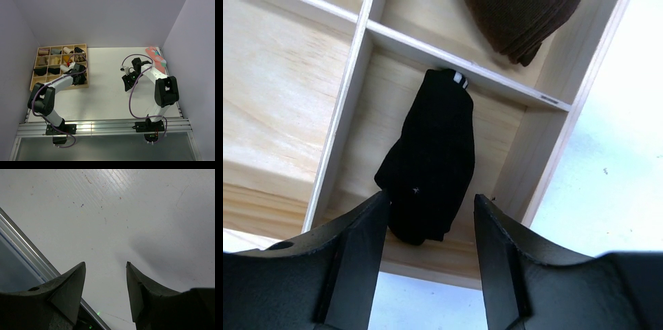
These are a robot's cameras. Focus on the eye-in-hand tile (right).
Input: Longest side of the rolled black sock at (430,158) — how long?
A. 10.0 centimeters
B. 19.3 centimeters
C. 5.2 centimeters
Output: A
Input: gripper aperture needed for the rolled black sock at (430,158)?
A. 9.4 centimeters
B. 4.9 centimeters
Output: B
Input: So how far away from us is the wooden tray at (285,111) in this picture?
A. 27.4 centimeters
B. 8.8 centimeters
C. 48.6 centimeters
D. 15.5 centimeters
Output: D
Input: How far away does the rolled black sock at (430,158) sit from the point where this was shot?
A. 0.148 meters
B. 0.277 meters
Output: A
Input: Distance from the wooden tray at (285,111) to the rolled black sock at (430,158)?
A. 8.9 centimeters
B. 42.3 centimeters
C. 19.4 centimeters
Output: A
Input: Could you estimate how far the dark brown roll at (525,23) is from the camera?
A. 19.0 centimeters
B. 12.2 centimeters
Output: B
